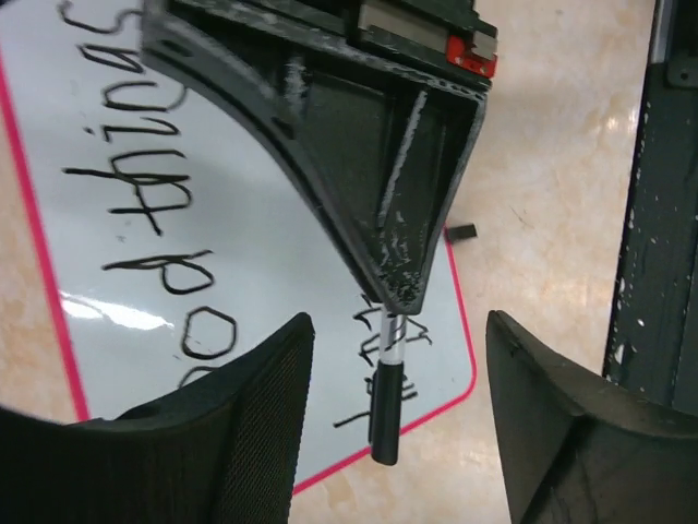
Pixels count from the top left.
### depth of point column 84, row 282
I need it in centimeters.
It's roughly 27.0 cm from the lens.

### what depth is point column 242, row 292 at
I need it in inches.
I'd say 12.5 in.

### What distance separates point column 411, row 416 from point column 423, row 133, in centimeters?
I'd say 28.0 cm.

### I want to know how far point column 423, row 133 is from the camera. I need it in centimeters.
Roughly 15.7 cm from the viewpoint.

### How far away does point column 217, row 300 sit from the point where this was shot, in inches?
12.1 in from the camera.

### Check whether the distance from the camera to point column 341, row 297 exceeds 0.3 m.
yes

